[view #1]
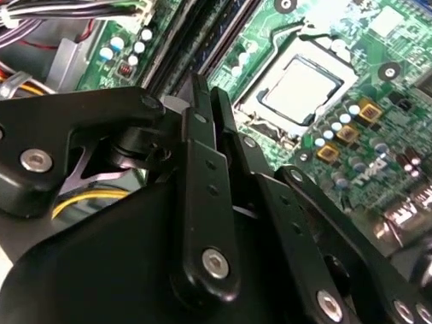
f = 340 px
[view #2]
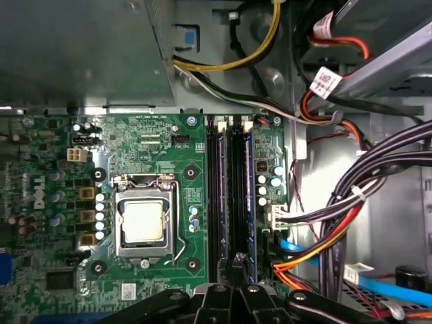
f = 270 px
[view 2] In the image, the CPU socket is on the left.
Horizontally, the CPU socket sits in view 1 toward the right.
